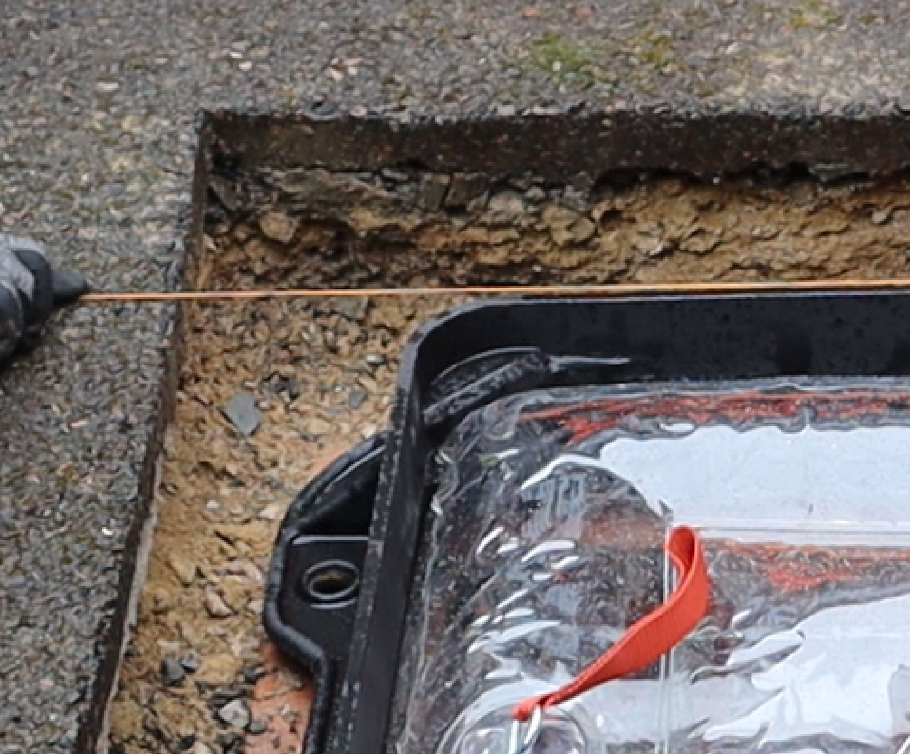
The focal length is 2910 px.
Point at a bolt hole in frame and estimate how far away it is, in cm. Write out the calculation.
Position in the image: (331, 583)
Opposite edges: (301, 588), (359, 578)
Apparent size = sqrt((359 - 301)^2 + (588 - 578)^2) = 59 px
Real size ≈ 3.4 cm
Distance from the camera = focal length * real size / apparent size = 2910 * 3.4 / 59 = 167.7 cm
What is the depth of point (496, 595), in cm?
150.2
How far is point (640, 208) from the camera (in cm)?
198.1
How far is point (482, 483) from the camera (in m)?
1.571
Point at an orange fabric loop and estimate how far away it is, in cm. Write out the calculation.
Position in the image: (645, 629)
Opposite edges: (521, 720), (705, 567)
Apparent size = sqrt((705 - 521)^2 + (720 - 567)^2) = 239 px
Real size ≈ 11.7 cm
Distance from the camera = focal length * real size / apparent size = 2910 * 11.7 / 239 = 142.5 cm
